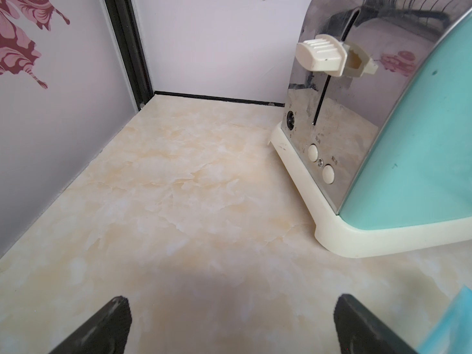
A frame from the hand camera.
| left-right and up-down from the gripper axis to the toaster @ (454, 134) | Right 12.3 centimetres and up 5.9 centimetres. |
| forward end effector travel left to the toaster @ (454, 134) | 5.5 centimetres. |
